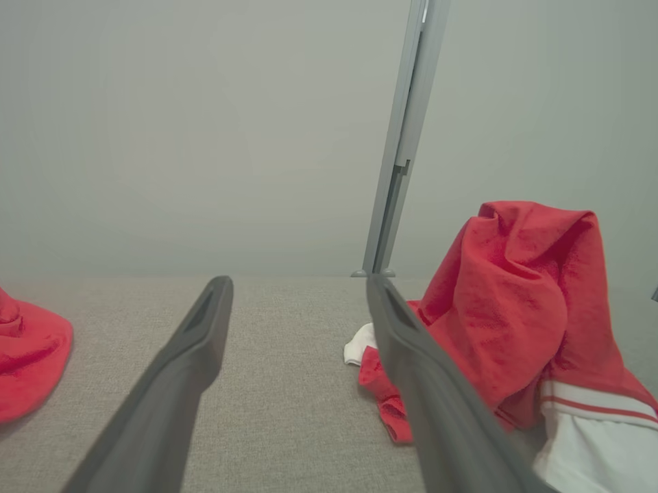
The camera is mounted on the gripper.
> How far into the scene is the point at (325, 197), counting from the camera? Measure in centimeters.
About 71.0 cm.
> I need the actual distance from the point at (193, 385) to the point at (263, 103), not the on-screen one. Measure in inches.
About 24.5 in.
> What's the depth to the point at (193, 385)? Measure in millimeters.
About 71 mm.
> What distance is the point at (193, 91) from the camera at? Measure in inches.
About 22.6 in.
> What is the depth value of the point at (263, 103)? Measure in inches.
About 24.1 in.
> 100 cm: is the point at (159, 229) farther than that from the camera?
No.
